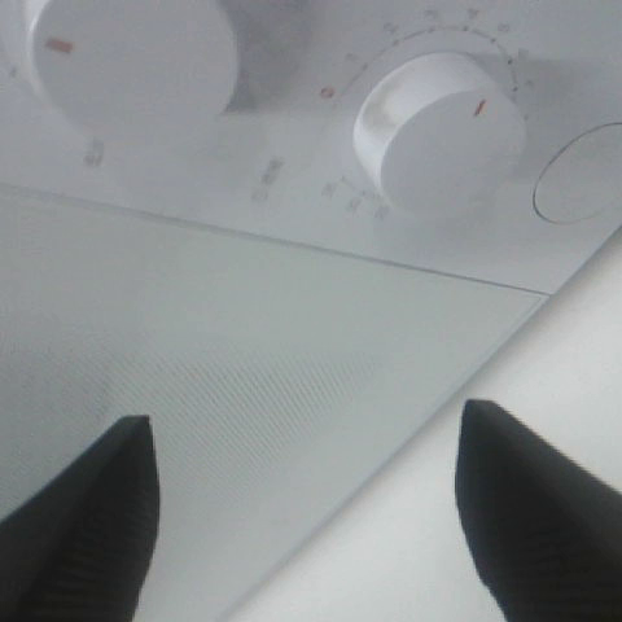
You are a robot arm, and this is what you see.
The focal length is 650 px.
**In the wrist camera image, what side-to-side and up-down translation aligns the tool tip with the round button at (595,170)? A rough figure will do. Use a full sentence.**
Getting the TCP in line with the round button at (595,170) takes 9 centimetres to the right and 4 centimetres up.

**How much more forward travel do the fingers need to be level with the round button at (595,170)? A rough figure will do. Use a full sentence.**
The approach depth from the fingertips to the round button at (595,170) is about 8 centimetres.

